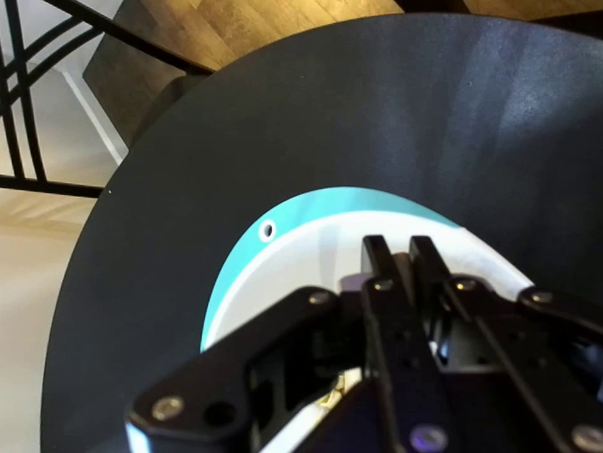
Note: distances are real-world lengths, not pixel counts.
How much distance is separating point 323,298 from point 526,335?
0.160 ft

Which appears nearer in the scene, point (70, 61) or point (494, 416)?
point (494, 416)

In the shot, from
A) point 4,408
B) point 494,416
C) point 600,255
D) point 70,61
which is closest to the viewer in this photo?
point 494,416

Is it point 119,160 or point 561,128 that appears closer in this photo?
point 561,128

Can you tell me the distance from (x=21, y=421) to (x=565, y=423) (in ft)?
3.45

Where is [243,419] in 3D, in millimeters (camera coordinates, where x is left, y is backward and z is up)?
(10, -83, -34)

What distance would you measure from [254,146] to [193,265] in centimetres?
17.6

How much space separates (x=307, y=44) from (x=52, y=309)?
94.9 centimetres

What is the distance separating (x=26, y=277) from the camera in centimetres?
115.9

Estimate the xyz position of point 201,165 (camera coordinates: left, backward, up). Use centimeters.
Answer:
(12.8, -59.7, 7.8)

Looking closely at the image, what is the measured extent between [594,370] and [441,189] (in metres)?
0.33

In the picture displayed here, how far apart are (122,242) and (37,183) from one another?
0.61m

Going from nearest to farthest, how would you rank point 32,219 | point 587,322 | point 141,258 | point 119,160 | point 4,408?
1. point 587,322
2. point 141,258
3. point 4,408
4. point 32,219
5. point 119,160

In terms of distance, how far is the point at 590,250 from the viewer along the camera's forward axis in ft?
1.15

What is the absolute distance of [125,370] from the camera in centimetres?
67.4

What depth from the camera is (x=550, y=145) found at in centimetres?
37.0

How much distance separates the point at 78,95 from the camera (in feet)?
6.90

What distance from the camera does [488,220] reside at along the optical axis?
39.6cm

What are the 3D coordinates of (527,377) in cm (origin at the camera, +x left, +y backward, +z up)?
(-4.1, -8.2, -2.7)

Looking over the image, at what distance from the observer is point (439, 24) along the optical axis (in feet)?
1.39

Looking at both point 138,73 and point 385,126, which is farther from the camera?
point 138,73

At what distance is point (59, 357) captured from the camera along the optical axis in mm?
773

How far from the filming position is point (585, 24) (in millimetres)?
958
